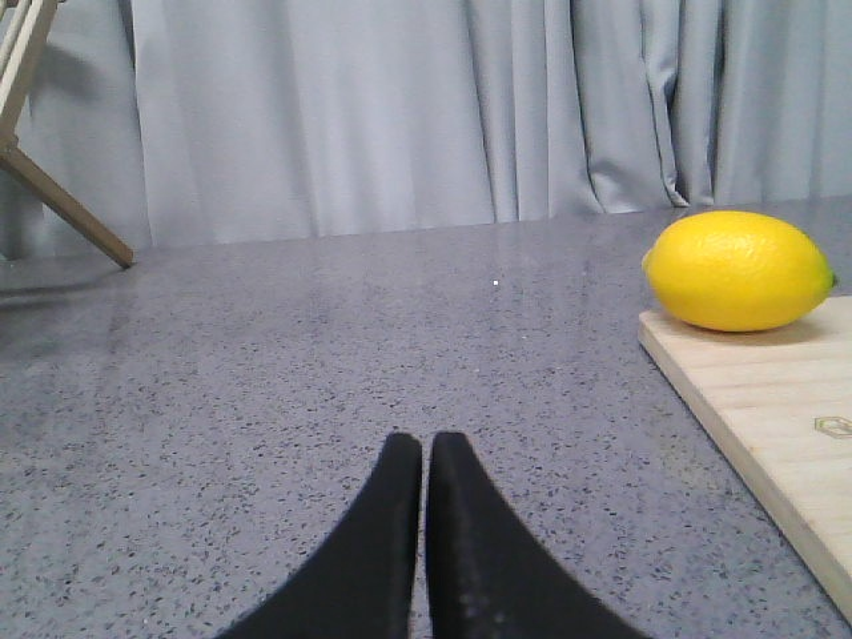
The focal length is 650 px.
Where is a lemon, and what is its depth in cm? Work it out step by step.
Position in the image: (723, 269)
Edge pixels: (738, 211), (738, 330)
Size in the image = 330 - 211 = 119 px
Real size ≈ 6.2 cm
Depth = focal length × real size / size in the image = 650 × 6.2 / 119 = 33.9 cm
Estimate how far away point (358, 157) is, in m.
0.69
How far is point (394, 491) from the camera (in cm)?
9.0
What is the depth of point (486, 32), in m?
0.65
